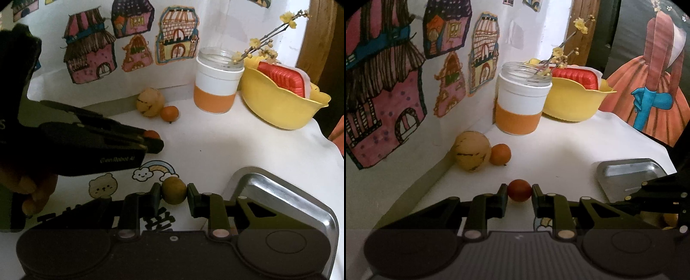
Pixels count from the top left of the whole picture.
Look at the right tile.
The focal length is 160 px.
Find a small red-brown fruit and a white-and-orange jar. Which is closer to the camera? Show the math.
Small red-brown fruit: at (519, 193), depth ≈ 15.3 cm
White-and-orange jar: at (521, 101), depth ≈ 22.4 cm
Depths: 15.3 < 22.4
Closer to the camera: small red-brown fruit
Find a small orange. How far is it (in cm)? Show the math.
Location: (500, 154)
Endpoints: (499, 166), (502, 143)
Size in the image = sqrt((502 - 499)^2 + (166 - 143)^2) = 23 px
Real size ≈ 2.9 cm
Depth = focal length * real size / size in the image = 160 * 2.9 / 23 = 20.2 cm
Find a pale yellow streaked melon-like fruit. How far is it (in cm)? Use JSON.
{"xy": [472, 151], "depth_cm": 17.1}
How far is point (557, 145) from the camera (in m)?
0.27
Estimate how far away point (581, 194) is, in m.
0.20
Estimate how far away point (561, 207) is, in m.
0.09
